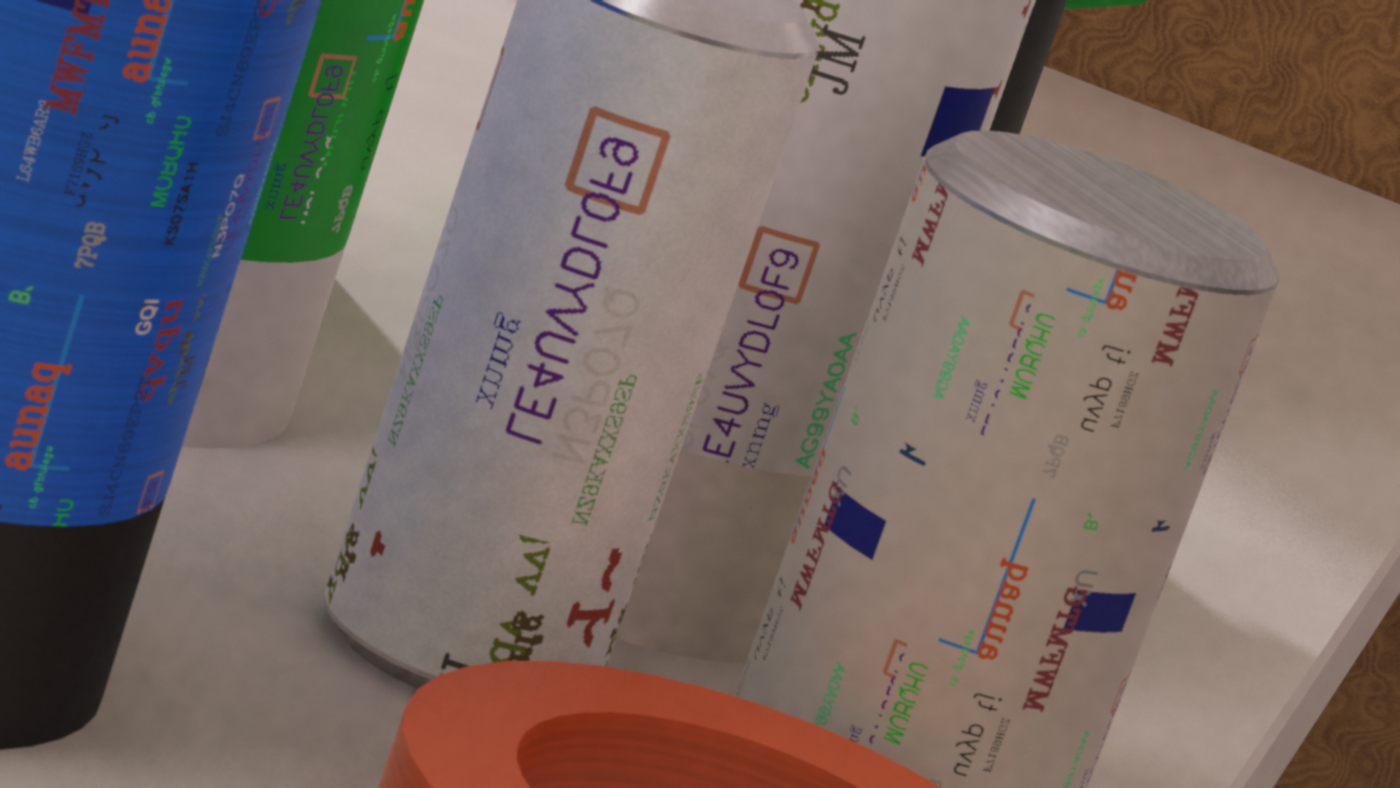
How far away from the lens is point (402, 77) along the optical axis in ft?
4.200

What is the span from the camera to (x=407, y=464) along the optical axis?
0.849 meters

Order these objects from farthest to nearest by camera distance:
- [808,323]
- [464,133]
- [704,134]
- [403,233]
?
[464,133] > [403,233] > [808,323] > [704,134]

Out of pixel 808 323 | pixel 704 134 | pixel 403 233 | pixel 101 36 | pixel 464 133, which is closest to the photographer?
pixel 101 36

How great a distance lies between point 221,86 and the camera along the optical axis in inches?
29.21

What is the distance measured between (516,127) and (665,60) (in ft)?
0.102

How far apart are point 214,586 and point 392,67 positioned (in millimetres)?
123

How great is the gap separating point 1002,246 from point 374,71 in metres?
0.166

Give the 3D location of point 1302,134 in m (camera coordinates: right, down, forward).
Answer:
(0.196, -0.084, 1.560)

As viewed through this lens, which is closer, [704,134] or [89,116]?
[89,116]

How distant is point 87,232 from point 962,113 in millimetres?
219

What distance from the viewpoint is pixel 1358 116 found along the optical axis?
5.096 ft

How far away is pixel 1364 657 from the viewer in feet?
5.204

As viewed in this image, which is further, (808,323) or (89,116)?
(808,323)

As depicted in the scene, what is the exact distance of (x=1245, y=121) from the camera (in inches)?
61.58

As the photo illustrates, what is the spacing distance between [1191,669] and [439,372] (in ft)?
0.775

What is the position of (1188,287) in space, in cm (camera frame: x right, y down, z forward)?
(8.3, -1.8, 81.8)

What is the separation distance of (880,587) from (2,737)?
0.160 metres

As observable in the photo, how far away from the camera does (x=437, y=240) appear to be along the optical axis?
114.0cm

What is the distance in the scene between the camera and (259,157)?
761 mm

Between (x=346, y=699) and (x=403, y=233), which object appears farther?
(x=403, y=233)

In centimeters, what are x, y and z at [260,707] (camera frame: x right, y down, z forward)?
(-7.6, 5.4, 82.4)

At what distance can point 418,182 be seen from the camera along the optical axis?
1.184m
